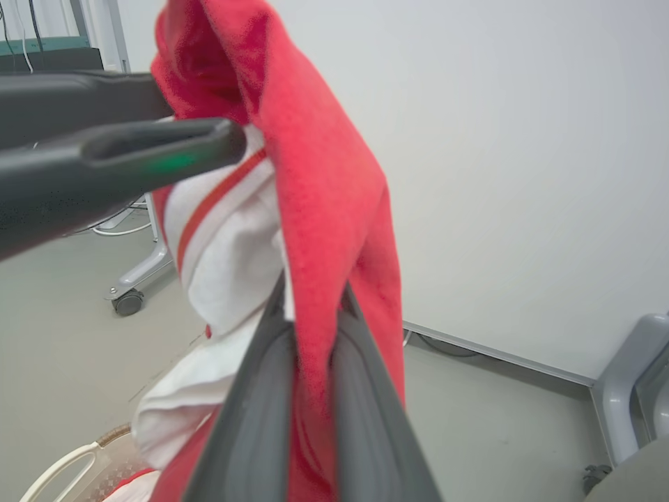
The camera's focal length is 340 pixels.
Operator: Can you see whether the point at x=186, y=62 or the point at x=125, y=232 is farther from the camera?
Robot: the point at x=125, y=232
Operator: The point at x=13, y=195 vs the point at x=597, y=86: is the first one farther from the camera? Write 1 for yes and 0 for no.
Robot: 0
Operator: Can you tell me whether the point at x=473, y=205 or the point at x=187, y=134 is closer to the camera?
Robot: the point at x=187, y=134
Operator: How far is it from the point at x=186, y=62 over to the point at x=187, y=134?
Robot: 2.9 cm
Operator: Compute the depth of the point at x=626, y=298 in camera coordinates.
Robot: 50.5 cm
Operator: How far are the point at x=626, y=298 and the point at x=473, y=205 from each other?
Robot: 25.9 cm
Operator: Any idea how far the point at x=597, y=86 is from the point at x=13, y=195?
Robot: 53.0 cm
